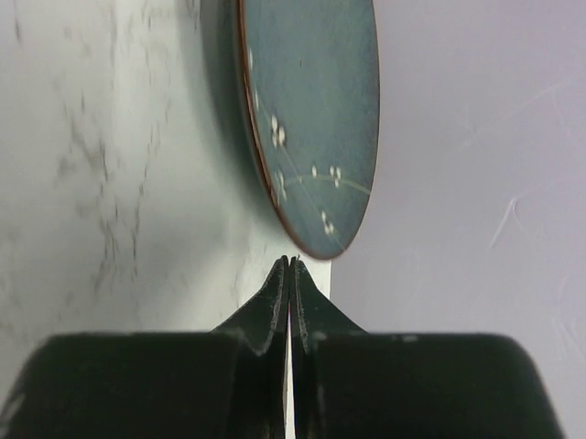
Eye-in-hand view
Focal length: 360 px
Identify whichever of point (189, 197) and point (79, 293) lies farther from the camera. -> point (189, 197)
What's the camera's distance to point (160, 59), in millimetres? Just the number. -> 128
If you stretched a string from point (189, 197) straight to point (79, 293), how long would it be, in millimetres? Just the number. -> 55
